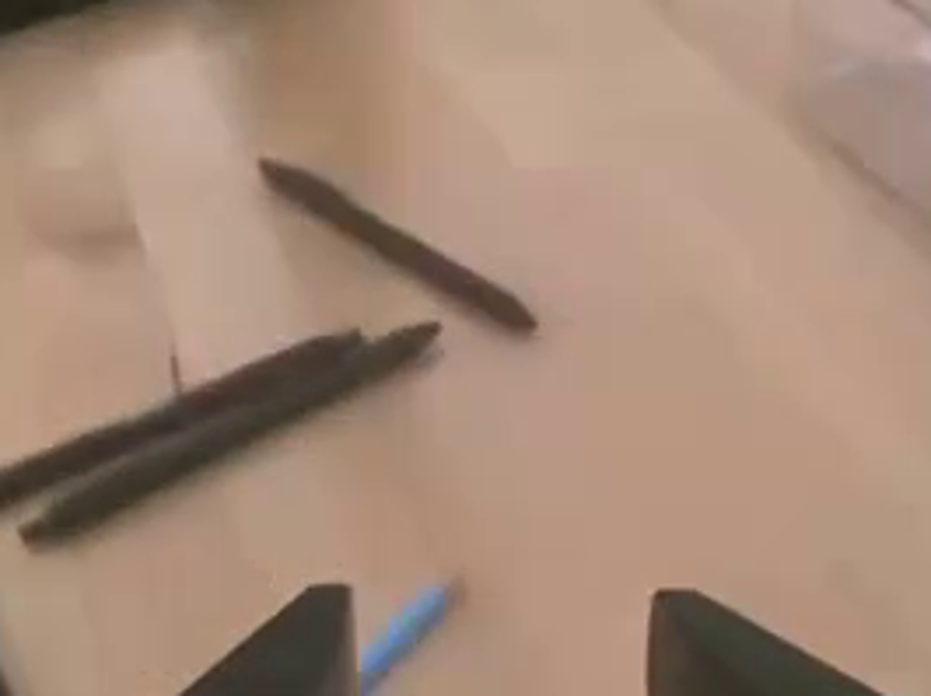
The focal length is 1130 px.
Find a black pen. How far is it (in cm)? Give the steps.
Position in the image: (232, 428)
Endpoints: (22, 536), (437, 325)
Span in pixels = √((437 - 22)² + (536 - 325)²) = 466 px
True span ≈ 14.7 cm
Depth = focal length · true span / span in pixels = 1130 · 14.7 / 466 = 35.6 cm
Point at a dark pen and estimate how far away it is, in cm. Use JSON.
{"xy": [78, 456], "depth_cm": 36.1}
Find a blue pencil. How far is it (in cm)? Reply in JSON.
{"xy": [421, 617], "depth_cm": 30.5}
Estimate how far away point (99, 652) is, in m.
0.32
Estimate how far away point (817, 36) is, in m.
0.46
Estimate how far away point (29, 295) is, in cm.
43.0
